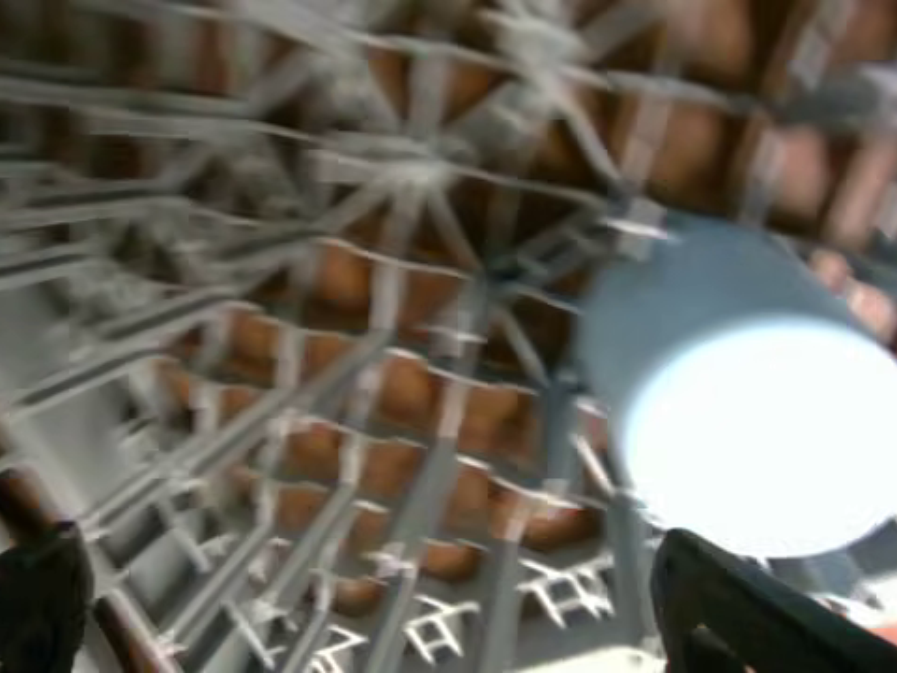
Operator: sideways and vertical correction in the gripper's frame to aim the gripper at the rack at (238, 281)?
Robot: left by 2.3 inches / down by 0.8 inches
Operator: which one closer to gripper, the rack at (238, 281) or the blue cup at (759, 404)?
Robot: the blue cup
